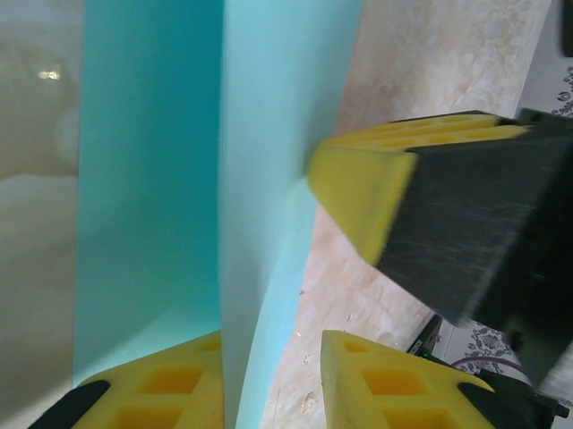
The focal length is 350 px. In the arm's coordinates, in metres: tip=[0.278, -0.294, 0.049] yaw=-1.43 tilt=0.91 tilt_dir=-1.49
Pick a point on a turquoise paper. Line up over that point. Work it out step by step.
Turquoise paper: pixel (148, 290)
Where the gripper would land: (230, 312)
Offset right in the image ≈ -0.016 m
Offset up in the image ≈ 0.011 m
Image right, in the arm's axes = (cos(yaw), sin(yaw)) = (cos(-1.43), sin(-1.43)) = (0.140, -0.990)
Image up, in the arm's axes = (-sin(yaw), cos(yaw)) = (0.990, 0.140)
Move = offset right × image right + offset up × image up = -0.016 × (0.140, -0.990) + 0.011 × (0.990, 0.140) = (0.009, 0.017) m
Goal = tip + move = (0.278, -0.294) + (0.009, 0.017) = (0.287, -0.277) m
Length of the move = √(0.009² + 0.017²) = 0.019 m
Lined up before moving (within 0.02 m)? 0.019 < 0.02, so yes
